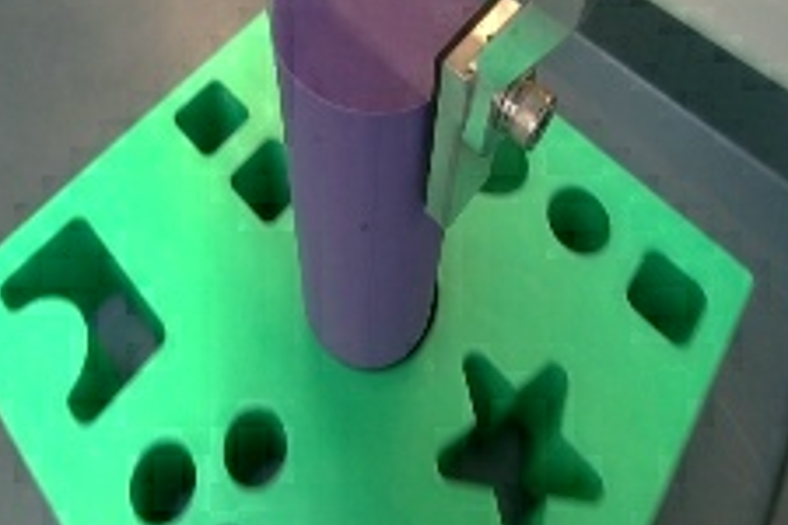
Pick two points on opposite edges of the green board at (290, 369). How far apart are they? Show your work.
Actual span: about 25.1 cm
Edges: (1, 248), (650, 521)
Span in the image = sqrt((650 - 1)^2 + (521 - 248)^2) = 704 px
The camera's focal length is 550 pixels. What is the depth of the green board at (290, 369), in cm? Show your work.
Depth = focal length * actual span / span in the image = 550 * 25.1 / 704 = 19.6 cm
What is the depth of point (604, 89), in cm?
32.9
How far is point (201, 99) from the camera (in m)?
0.259
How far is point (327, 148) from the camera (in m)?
0.122
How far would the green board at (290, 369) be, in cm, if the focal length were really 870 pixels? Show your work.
Depth = focal length * actual span / span in the image = 870 * 25.1 / 704 = 31.0 cm
